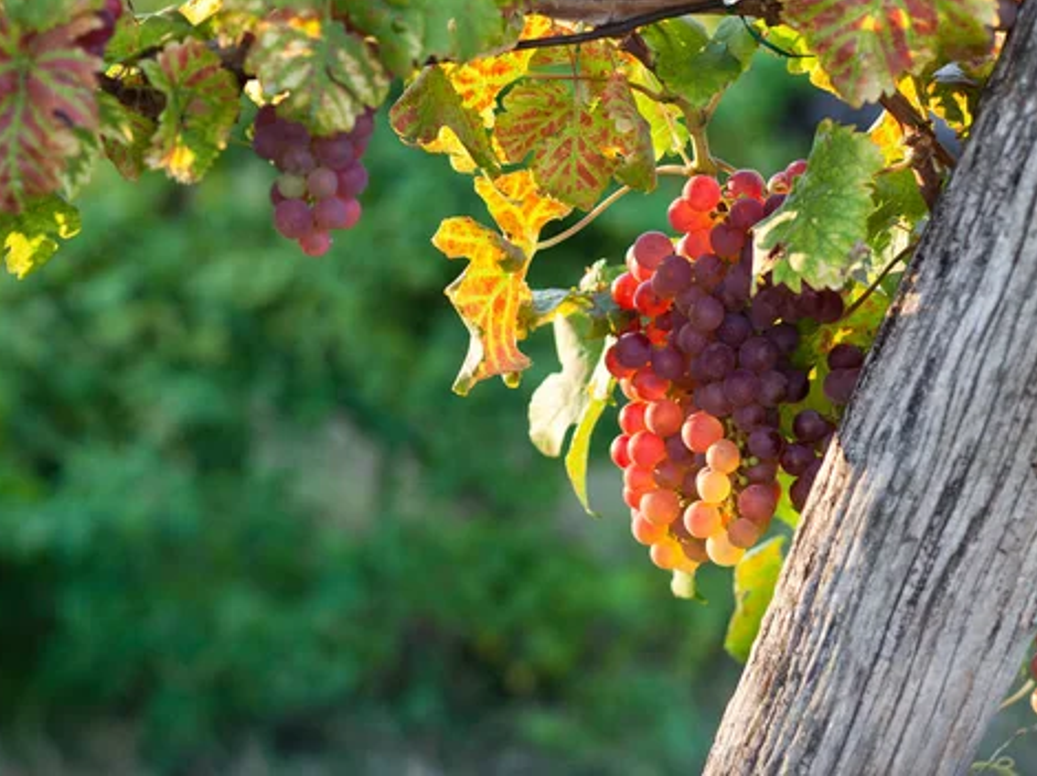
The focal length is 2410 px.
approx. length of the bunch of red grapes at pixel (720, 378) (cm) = 17
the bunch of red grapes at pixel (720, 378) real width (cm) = 11
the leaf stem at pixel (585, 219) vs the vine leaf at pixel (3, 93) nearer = vine leaf
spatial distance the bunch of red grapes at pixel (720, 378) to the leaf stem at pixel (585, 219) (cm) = 10
